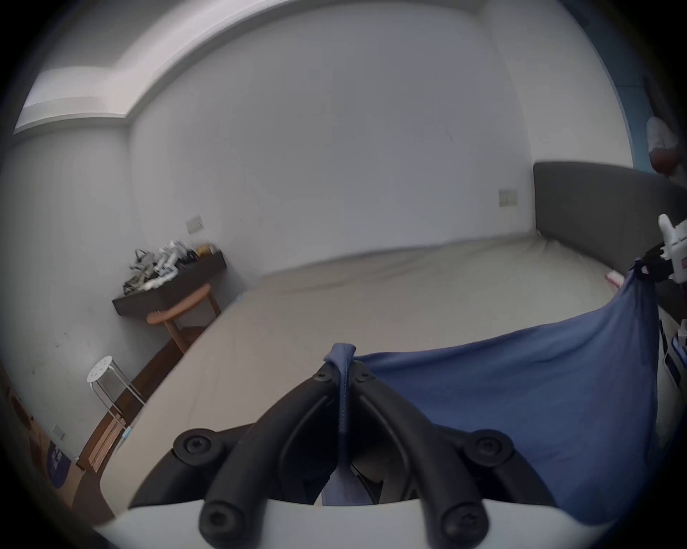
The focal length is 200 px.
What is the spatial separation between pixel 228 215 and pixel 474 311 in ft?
4.756

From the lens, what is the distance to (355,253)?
123.7 centimetres

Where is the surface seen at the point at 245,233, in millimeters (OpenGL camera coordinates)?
(-656, 276, -1235)

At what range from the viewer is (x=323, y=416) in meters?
0.075

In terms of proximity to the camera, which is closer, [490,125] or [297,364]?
[297,364]

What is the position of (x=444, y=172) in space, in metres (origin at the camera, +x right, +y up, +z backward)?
(0.589, 0.603, -0.994)

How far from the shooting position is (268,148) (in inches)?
39.78

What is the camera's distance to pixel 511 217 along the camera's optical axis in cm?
103.6

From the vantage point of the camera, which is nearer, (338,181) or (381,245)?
(338,181)

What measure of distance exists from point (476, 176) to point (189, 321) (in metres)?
2.600

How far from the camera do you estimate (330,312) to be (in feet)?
2.422

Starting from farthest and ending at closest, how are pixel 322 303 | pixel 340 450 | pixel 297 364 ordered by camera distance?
pixel 322 303 → pixel 297 364 → pixel 340 450

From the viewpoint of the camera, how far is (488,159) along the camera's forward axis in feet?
3.008

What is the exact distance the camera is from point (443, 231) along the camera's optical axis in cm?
113.6

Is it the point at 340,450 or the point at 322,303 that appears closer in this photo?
the point at 340,450

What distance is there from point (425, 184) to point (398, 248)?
1.392 ft

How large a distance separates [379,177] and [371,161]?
10.3 cm

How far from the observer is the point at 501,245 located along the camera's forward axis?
0.943 m

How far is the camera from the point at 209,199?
3.771 feet

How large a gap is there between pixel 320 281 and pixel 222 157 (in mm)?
1053

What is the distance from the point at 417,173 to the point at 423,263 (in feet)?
1.723

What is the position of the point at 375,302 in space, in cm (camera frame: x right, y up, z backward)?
(11.6, -10.0, -73.8)

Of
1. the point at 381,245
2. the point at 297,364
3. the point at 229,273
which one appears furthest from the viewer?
the point at 229,273
